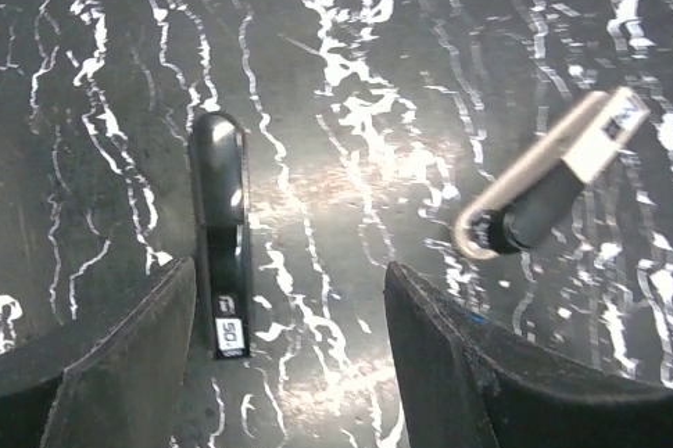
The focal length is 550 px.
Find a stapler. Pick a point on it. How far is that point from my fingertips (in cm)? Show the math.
Where the fingertips would meet: pixel (288, 273), depth: about 14.9 cm
Stapler: pixel (516, 212), depth: about 31.5 cm
Forward = object depth - fingertip depth = 31.5 - 14.9 = 16.6 cm
Right of the fingertips: about 13.1 cm
Down from the fingertips: about -1.5 cm
Distance = sqrt(forward^2 + right^2 + down^2) = sqrt(16.6^2 + 13.1^2 + (-1.5)^2) = 21.2 cm
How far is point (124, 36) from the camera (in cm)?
35.5
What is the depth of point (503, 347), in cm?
8.6
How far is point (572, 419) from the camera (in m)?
0.05
